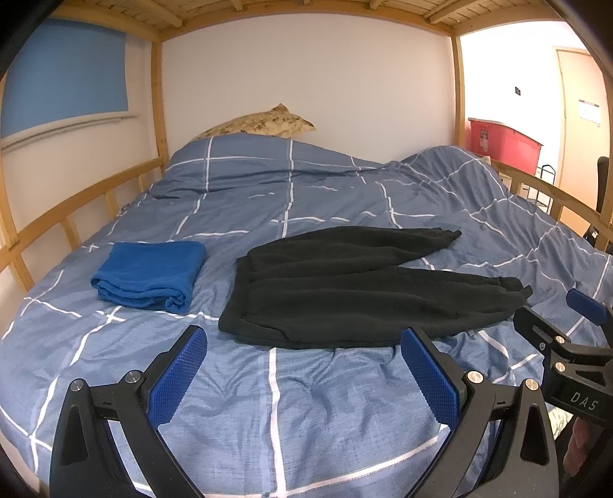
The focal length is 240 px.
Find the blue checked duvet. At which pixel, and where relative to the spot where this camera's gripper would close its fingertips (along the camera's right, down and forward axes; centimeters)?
[307,414], offset (0.4, 12.0, 7.1)

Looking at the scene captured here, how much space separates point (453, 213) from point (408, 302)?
0.514 m

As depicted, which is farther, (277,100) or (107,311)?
(277,100)

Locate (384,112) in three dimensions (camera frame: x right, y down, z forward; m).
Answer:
(0.473, -0.860, 1.119)

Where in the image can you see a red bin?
[502,144]

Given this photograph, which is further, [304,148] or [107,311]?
[304,148]

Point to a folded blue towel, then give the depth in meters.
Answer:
(149, 274), 0.383 meters

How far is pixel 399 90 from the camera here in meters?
1.042

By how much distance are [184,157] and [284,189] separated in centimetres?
45.6

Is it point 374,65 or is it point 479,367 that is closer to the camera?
point 479,367

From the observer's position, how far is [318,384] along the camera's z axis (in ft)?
0.805

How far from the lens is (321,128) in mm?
1177

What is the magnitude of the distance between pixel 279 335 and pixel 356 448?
17.2cm

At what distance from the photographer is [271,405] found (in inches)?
8.36

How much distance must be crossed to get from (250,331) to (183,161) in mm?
838

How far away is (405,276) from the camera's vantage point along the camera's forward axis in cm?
39.5

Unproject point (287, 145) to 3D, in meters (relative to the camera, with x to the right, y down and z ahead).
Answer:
(-0.067, -0.486, 0.918)

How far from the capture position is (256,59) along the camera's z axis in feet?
3.117

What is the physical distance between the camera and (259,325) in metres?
0.311

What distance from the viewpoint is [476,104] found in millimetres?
988

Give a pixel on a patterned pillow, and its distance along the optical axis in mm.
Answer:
(261, 125), 889 mm
